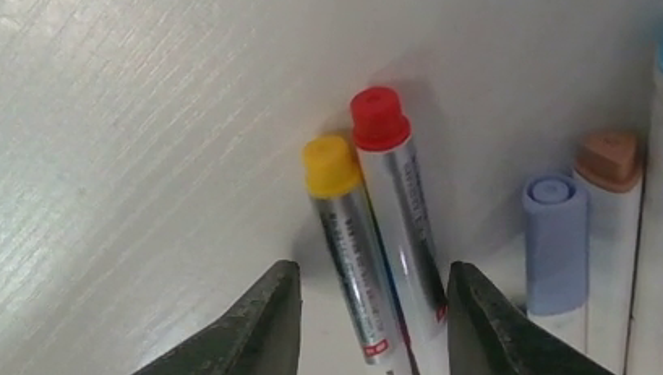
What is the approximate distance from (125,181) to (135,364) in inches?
2.23

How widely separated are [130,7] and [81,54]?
13 millimetres

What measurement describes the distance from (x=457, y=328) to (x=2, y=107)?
9.0cm

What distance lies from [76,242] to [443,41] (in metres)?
0.085

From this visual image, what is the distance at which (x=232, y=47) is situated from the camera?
12.1 cm

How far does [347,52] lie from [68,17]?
4.6cm

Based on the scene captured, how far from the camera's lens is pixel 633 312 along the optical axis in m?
0.152

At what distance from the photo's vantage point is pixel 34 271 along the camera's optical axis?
0.503 feet

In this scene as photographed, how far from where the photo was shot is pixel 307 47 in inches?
4.76

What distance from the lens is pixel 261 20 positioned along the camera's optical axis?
118mm

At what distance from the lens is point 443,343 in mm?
153

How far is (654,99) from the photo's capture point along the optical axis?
120 millimetres

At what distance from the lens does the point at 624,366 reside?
16.3 cm

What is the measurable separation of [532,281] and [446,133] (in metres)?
0.038

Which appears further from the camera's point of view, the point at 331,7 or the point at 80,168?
the point at 80,168

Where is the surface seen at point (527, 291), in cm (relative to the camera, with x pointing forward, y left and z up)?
(14.7, -4.2, -2.2)

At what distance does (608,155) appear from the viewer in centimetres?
12.6

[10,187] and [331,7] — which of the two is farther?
[10,187]

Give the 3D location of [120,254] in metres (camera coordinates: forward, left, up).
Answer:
(0.150, 0.044, -0.014)

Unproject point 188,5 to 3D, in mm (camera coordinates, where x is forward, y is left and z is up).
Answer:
(117, 23, 30)

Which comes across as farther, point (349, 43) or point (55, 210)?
point (55, 210)
